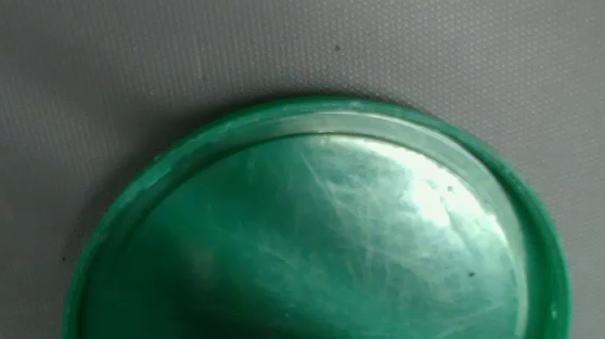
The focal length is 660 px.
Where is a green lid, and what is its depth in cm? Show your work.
Pixel: (311, 286)
Opposite edges: (71, 284), (569, 292)
Apparent size = √((569 - 71)² + (292 - 284)²) = 498 px
Actual size ≈ 10.4 cm
Distance = focal length × actual size / apparent size = 660 × 10.4 / 498 = 13.8 cm
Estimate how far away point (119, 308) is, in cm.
14.0
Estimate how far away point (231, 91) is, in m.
0.129
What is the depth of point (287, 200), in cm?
13.3
